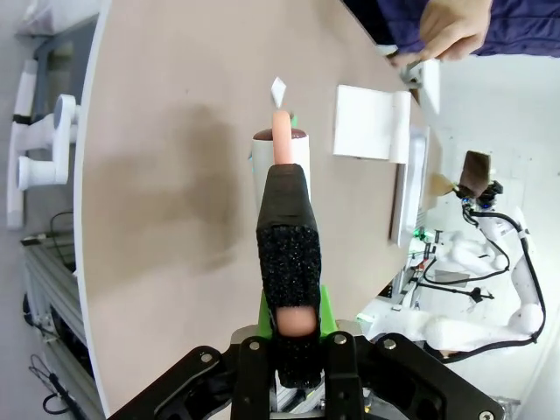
the point at x=187, y=265 depth: 246 millimeters
the point at x=458, y=338 depth (from camera): 901 millimeters
the point at x=481, y=168 distance from lens: 906 millimeters
the point at x=510, y=13 depth from viewpoint: 410 millimeters
camera depth of the point at x=260, y=108: 290 millimeters
distance between the point at x=510, y=13 and the point at x=365, y=188: 501 millimeters
